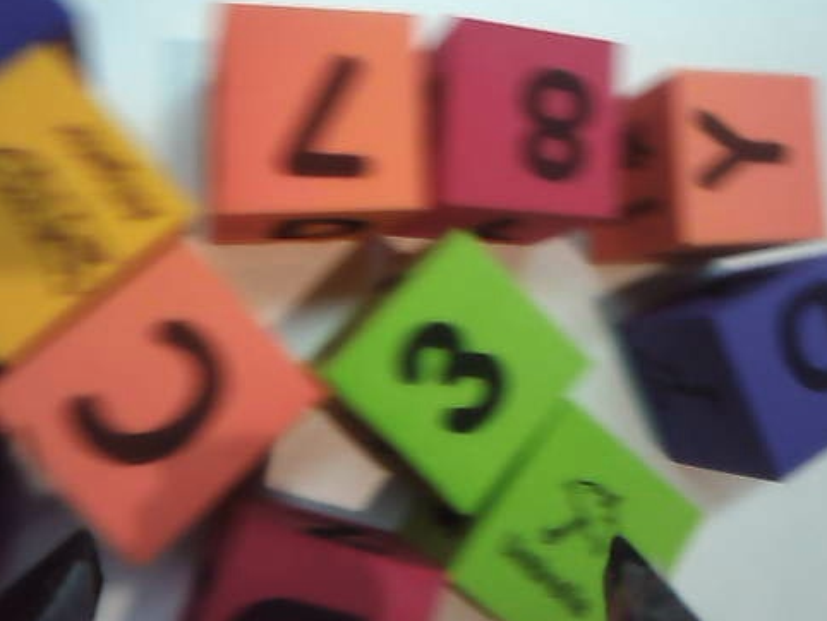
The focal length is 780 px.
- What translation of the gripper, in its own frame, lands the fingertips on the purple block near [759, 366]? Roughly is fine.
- right: 100 millimetres, down: 53 millimetres and forward: 110 millimetres
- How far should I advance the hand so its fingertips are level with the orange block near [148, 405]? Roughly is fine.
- 64 millimetres
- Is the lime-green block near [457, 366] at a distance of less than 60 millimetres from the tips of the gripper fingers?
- nope
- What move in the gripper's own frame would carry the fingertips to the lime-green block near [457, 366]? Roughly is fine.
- right: 16 millimetres, down: 37 millimetres and forward: 87 millimetres
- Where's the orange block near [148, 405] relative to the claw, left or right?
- left
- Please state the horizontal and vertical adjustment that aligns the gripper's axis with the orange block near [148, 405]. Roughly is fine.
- left: 50 millimetres and down: 29 millimetres
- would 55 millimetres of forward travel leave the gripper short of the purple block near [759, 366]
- yep
